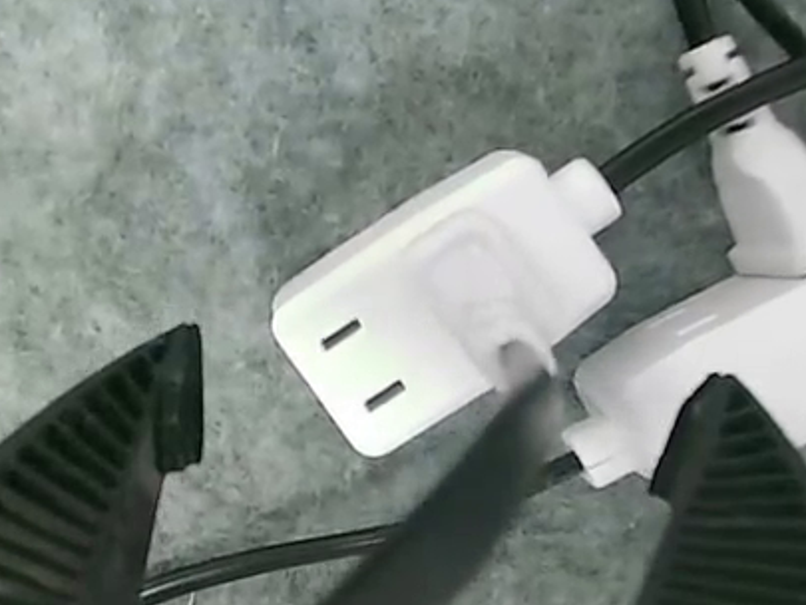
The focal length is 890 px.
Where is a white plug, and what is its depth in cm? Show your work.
Position in the image: (395, 327)
Opposite edges: (308, 379), (617, 207)
Size in the image = sqrt((617 - 308)^2 + (379 - 207)^2) = 354 px
True size ≈ 5.7 cm
Distance from the camera = focal length * true size / size in the image = 890 * 5.7 / 354 = 14.3 cm
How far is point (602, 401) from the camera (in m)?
0.142
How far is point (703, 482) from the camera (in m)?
0.099
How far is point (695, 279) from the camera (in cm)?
15.9
